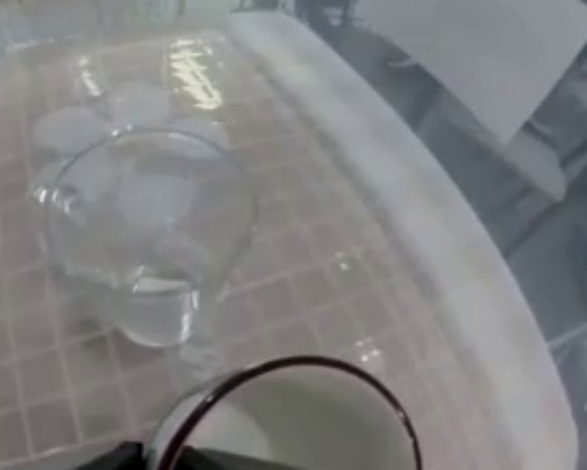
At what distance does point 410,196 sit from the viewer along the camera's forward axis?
0.325 m

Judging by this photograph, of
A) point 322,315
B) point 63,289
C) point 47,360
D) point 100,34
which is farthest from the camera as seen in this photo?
point 100,34

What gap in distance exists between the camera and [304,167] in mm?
304

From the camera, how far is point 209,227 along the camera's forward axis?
9.40 inches

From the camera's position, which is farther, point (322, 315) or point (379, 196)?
point (379, 196)

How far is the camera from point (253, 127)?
12.44 inches

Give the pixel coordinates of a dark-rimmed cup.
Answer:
(302, 413)

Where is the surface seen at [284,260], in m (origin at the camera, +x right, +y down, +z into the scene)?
(-0.006, 0.018, 0.244)

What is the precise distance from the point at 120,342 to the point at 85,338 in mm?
23

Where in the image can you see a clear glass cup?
[136, 225]

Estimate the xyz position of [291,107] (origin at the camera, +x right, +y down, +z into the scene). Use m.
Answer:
(0.002, -0.129, 0.350)

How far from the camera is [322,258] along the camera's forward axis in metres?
0.255

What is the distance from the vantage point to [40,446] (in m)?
0.125

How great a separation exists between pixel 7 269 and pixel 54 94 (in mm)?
212

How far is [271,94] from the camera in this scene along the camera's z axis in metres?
0.354

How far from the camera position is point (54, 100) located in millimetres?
272

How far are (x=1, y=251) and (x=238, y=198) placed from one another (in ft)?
0.611

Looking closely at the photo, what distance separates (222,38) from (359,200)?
278mm
